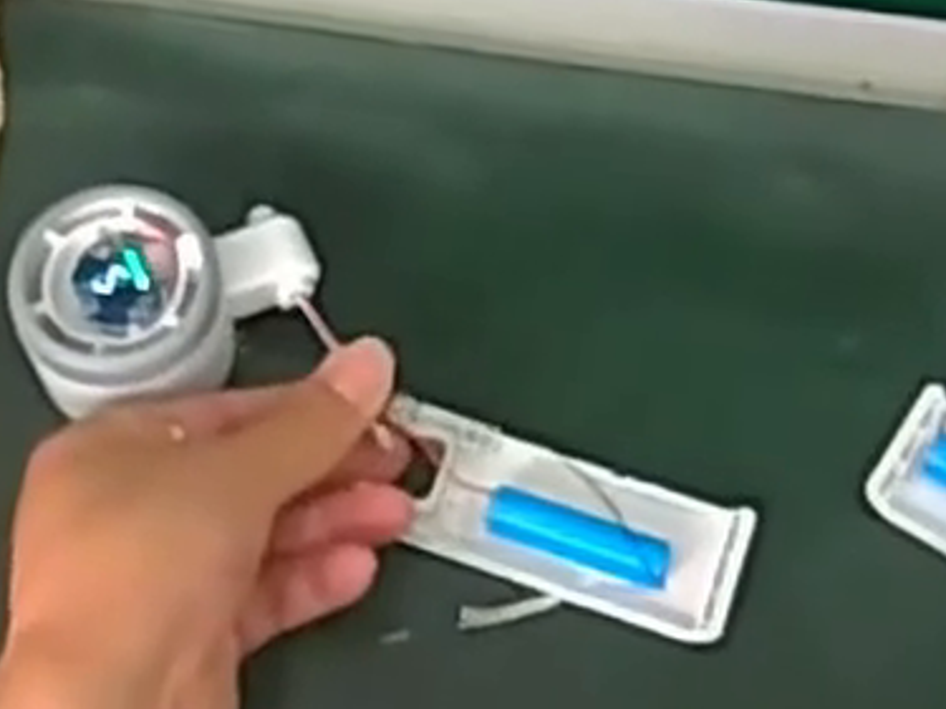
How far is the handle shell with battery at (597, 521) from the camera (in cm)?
52.4
